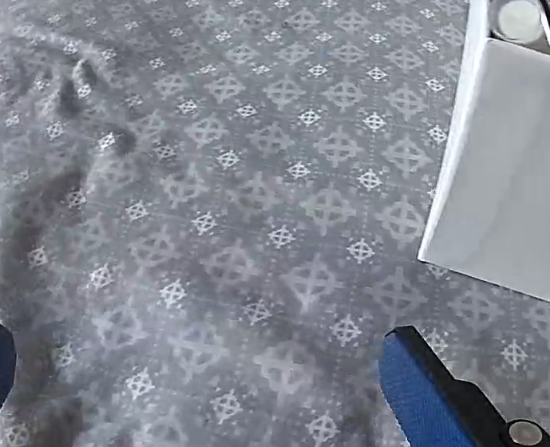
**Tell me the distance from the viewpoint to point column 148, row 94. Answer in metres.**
0.289 metres

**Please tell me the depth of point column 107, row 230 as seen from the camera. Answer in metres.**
0.226 metres

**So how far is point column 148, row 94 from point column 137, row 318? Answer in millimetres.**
151 millimetres

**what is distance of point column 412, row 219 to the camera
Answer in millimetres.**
226 millimetres

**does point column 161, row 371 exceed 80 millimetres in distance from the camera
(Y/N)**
Y

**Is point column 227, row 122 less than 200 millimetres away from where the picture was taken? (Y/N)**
N

